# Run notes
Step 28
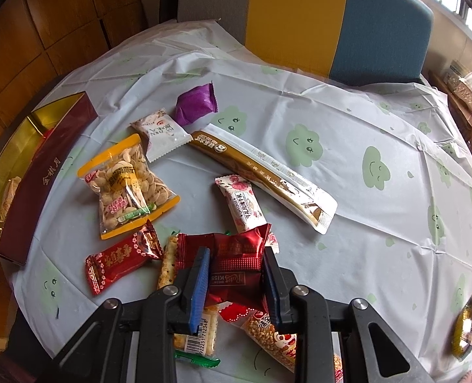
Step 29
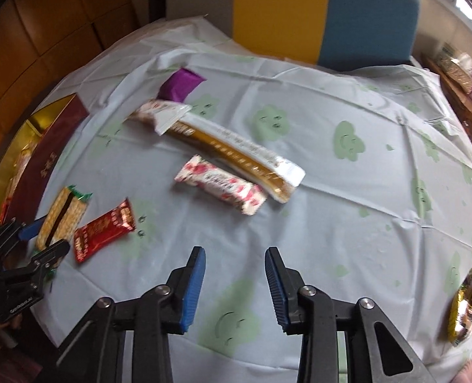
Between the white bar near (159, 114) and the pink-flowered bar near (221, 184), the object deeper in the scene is the white bar.
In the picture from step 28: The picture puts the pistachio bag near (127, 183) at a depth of seventeen centimetres.
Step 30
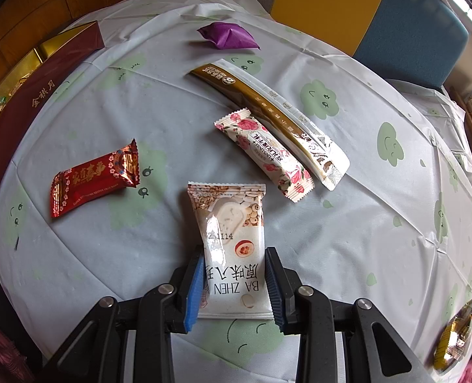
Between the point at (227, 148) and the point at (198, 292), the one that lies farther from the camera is the point at (227, 148).
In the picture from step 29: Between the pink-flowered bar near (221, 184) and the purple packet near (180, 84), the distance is sixteen centimetres.
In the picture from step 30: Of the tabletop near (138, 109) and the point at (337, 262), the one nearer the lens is the point at (337, 262).
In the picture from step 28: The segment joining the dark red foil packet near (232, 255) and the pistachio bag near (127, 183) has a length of twelve centimetres.
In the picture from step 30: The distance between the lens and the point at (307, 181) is fourteen centimetres.
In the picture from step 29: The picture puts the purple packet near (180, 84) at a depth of twenty-three centimetres.
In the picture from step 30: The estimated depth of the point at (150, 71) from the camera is seventeen centimetres.
